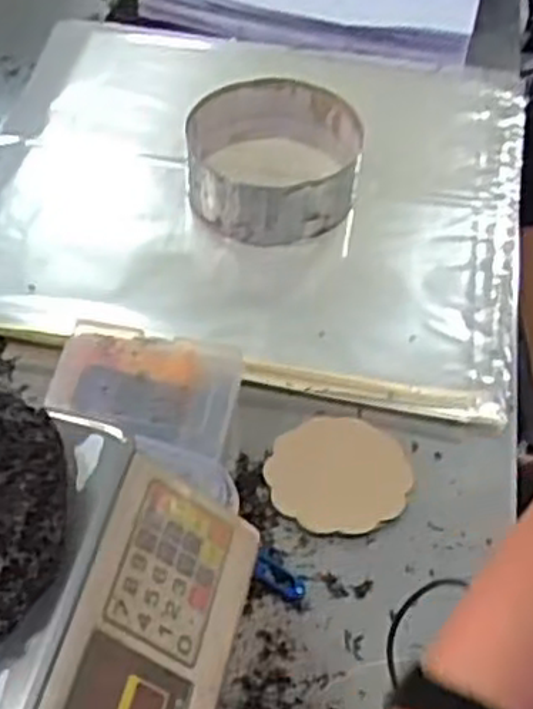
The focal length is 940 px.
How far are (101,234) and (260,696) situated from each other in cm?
60.2

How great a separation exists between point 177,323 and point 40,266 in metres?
0.222

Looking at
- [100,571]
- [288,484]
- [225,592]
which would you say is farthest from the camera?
[288,484]

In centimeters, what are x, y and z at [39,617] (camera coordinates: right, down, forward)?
(-13.1, 15.2, 52.2)

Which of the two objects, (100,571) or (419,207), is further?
(419,207)

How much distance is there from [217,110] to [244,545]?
2.241ft

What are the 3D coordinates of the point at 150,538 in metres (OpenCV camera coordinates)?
(-0.077, 0.123, 0.613)

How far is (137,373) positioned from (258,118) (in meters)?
0.443

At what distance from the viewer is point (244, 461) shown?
37.46 inches

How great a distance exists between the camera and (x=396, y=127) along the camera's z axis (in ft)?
4.101

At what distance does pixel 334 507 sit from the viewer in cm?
138.8

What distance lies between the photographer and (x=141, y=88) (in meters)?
1.313

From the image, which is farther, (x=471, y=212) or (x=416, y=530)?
(x=471, y=212)

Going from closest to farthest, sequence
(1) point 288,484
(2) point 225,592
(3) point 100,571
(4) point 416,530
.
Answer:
1. (3) point 100,571
2. (2) point 225,592
3. (4) point 416,530
4. (1) point 288,484

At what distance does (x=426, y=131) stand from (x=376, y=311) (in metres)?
0.337

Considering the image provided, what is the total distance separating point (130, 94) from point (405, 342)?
538 mm

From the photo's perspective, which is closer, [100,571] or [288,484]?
[100,571]

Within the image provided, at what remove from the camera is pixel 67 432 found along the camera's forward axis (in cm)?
60.5

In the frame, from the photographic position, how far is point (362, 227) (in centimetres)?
116.8

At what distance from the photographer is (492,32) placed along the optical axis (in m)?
1.531

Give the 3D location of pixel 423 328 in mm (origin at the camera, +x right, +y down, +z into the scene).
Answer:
(172, -28, 1053)

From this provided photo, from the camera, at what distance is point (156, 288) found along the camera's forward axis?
1092 millimetres

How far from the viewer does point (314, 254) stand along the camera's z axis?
1.142 meters
